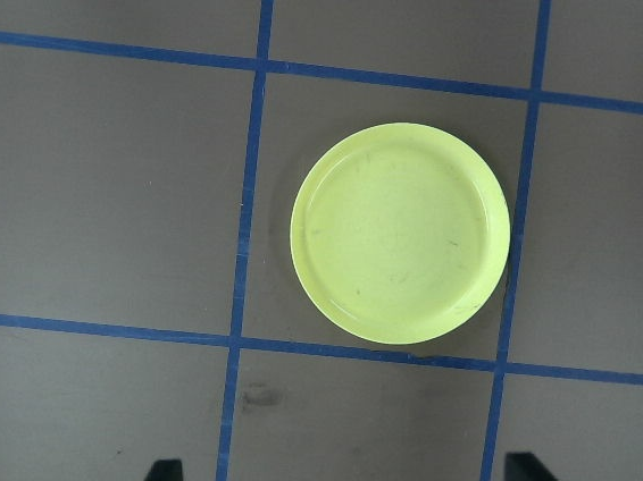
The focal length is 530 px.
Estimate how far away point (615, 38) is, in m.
0.449
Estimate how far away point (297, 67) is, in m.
0.443
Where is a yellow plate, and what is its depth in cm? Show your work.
Location: (400, 226)
Edge pixels: (400, 124), (400, 343)
Apparent size = 343 - 124 = 219 px
Real size ≈ 18.5 cm
Depth = focal length * real size / apparent size = 530 * 18.5 / 219 = 44.8 cm
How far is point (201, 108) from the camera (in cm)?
44.4
